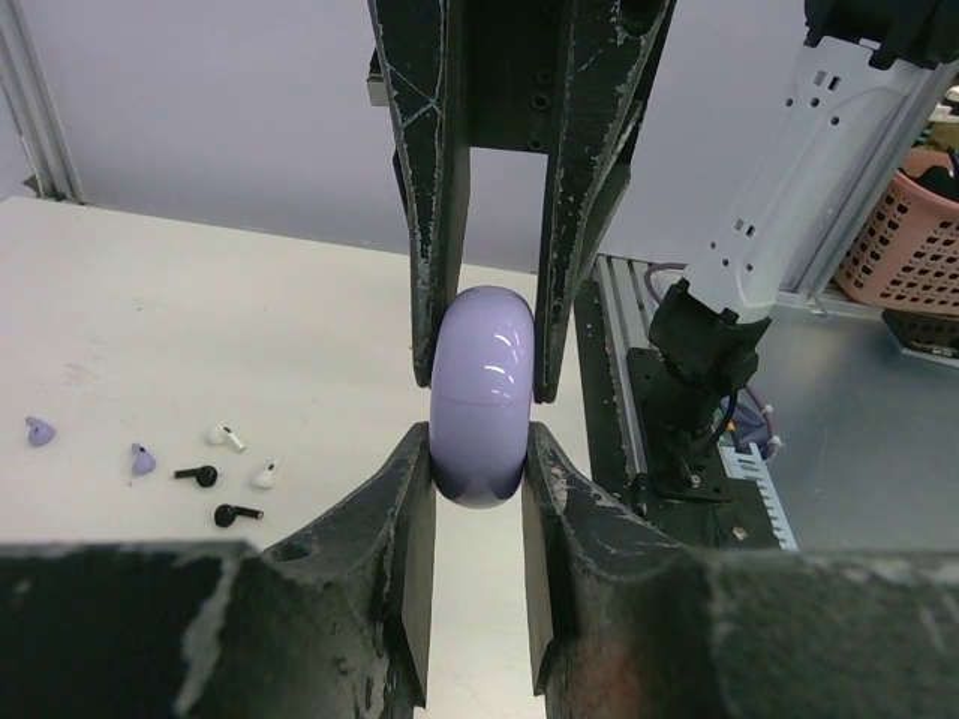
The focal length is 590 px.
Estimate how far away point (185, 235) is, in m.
0.698
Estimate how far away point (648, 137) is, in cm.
71.2
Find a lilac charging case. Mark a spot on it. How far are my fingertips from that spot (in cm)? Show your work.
Where the fingertips would meet: pixel (479, 434), depth: about 14.9 cm
Lilac charging case: pixel (481, 388), depth: about 11.3 cm
Forward = object depth - fingertip depth = 11.3 - 14.9 = -3.6 cm
Right of the fingertips: about 0.1 cm
Down from the fingertips: about -1.3 cm
Distance = sqrt(forward^2 + right^2 + down^2) = sqrt((-3.6)^2 + 0.1^2 + (-1.3)^2) = 3.8 cm
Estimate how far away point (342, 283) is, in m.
0.674
